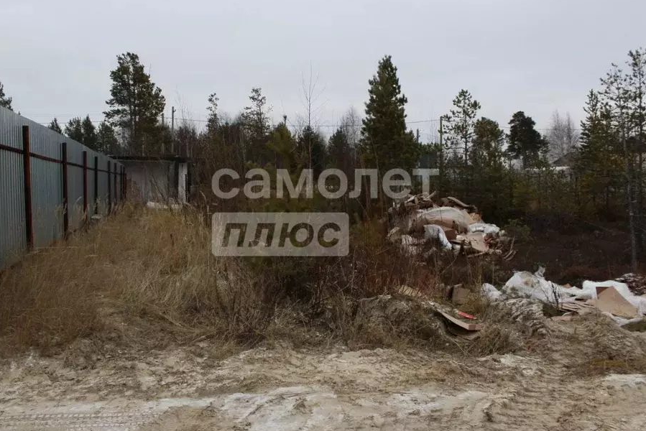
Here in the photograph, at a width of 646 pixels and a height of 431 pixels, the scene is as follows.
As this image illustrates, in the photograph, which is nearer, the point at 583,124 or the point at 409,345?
the point at 409,345

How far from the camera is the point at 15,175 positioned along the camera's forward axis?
657 centimetres

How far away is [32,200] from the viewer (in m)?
7.33

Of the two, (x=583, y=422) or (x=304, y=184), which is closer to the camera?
(x=583, y=422)

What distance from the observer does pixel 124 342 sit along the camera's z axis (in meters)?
4.54

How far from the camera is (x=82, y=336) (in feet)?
14.7

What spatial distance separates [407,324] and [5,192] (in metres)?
4.82

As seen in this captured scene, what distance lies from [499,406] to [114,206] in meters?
10.7

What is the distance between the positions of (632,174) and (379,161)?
786cm

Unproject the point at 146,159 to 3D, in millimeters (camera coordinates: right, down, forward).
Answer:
(-6784, -2166, 20255)

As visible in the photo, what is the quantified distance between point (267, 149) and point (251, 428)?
364 centimetres

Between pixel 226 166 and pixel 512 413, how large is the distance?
237 inches

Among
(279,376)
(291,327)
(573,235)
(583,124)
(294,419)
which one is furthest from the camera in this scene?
(583,124)

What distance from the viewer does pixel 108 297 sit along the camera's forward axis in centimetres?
548

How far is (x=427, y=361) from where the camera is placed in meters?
4.36

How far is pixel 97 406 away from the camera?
3.48 meters

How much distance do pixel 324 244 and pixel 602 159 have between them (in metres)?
10.0

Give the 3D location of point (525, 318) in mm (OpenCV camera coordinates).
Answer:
(2093, 1065, 5489)

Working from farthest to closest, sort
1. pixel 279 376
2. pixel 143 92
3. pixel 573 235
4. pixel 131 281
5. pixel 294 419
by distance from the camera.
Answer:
pixel 143 92 > pixel 573 235 > pixel 131 281 > pixel 279 376 > pixel 294 419

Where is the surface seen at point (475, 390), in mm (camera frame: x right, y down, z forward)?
(1096, 1259, 3823)

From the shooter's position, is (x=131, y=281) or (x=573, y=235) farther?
(x=573, y=235)

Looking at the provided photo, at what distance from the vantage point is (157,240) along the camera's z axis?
749 centimetres

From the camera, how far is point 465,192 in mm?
18374
